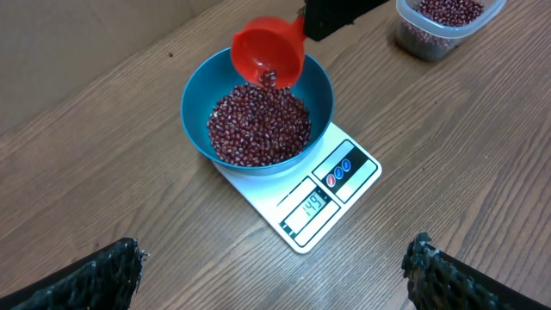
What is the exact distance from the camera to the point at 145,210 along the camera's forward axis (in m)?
0.361

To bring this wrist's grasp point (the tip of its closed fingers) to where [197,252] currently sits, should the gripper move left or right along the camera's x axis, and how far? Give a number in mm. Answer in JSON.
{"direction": "left", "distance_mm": 94}

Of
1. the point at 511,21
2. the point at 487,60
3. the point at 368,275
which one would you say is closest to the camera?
the point at 368,275

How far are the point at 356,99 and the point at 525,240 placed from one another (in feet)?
0.871

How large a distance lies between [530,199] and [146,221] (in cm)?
47.8

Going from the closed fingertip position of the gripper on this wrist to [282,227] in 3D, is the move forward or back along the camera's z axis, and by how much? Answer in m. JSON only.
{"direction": "forward", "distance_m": 0.229}

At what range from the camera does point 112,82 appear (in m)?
0.460

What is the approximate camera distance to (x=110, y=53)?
0.459 meters

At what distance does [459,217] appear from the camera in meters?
0.335

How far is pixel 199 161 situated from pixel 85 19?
0.883 feet

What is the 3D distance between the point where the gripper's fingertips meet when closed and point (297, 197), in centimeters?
24.3

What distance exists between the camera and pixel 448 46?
40.0 centimetres

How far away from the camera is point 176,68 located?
1.524 feet

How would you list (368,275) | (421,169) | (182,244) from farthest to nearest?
(421,169)
(182,244)
(368,275)

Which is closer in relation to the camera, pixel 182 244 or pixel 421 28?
pixel 182 244

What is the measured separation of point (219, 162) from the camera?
0.270 m

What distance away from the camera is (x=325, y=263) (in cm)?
32.1

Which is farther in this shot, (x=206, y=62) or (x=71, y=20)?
(x=71, y=20)

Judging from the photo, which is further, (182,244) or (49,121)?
(49,121)

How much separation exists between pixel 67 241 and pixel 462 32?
22.82 inches

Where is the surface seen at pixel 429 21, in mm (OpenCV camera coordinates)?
(205, -181, 373)

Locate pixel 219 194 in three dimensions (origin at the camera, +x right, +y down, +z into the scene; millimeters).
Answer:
(-75, 49, 365)

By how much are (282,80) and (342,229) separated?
19.2 centimetres

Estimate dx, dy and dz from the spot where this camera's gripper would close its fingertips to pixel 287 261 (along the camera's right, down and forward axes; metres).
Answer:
(0.013, 0.088, 0.229)

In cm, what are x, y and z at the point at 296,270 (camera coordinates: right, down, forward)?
(2.3, 13.1, 31.9)

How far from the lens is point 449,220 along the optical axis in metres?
0.334

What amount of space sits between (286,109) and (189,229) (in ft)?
0.629
